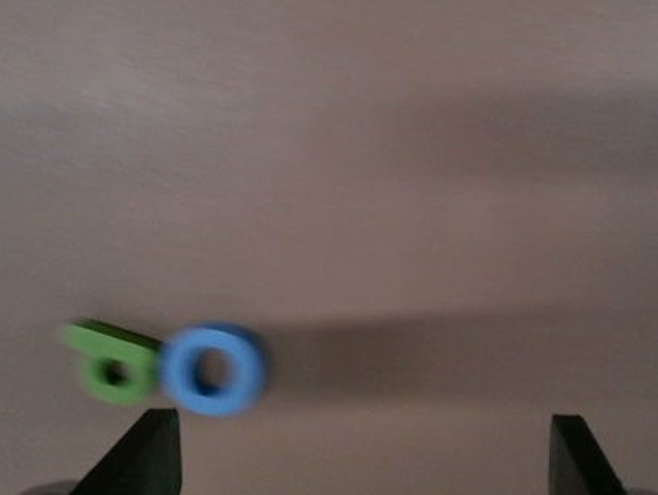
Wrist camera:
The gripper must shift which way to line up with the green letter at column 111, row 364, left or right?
Pretty sure it's left.
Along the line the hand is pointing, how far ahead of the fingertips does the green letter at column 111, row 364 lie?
6.1 centimeters or so.
